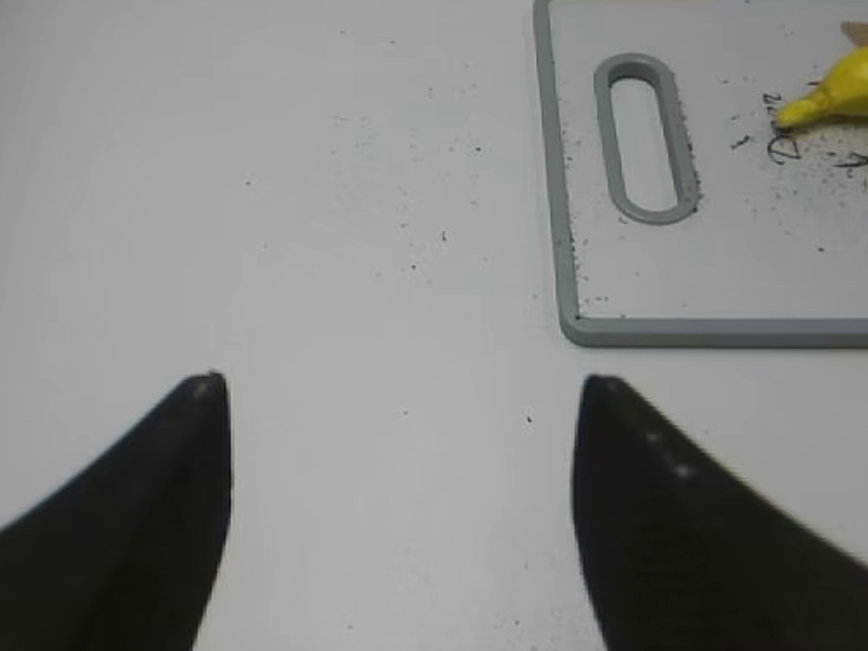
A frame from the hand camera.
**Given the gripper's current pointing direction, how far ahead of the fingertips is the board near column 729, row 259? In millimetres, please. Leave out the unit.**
244

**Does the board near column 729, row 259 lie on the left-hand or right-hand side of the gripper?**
right

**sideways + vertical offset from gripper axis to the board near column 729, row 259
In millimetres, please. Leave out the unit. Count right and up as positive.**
[146, -77]

